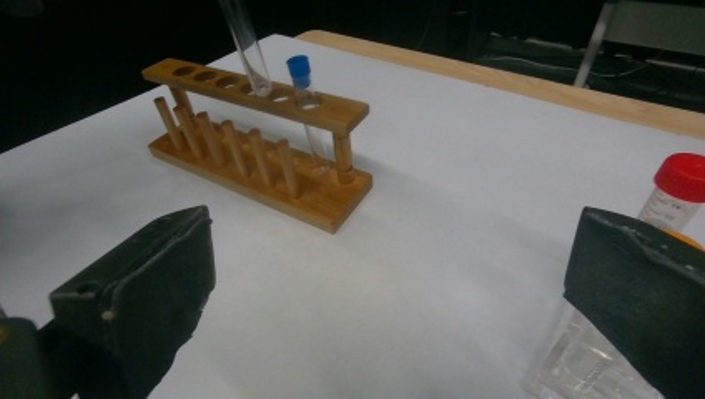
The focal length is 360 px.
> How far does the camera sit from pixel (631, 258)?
About 69 millimetres
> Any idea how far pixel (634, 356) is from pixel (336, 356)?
About 182 millimetres
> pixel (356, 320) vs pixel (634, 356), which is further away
Pixel (356, 320)
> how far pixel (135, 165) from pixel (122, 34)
About 642 millimetres
